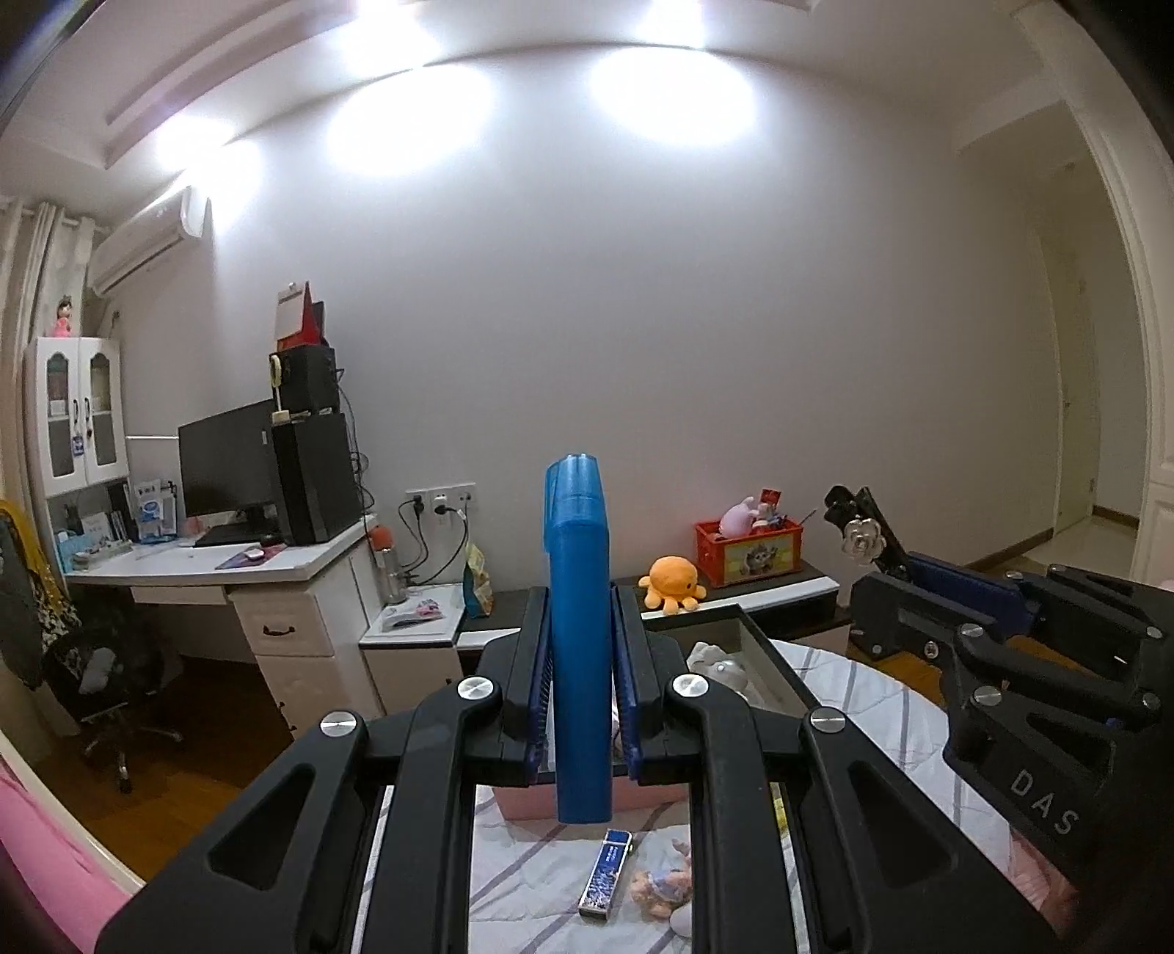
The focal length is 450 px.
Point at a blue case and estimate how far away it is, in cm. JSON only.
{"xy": [580, 632], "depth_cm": 10.1}
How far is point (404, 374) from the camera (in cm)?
138.0
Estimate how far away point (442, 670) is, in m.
1.15
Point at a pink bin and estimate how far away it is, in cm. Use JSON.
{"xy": [522, 800], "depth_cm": 28.6}
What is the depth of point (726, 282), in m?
1.39
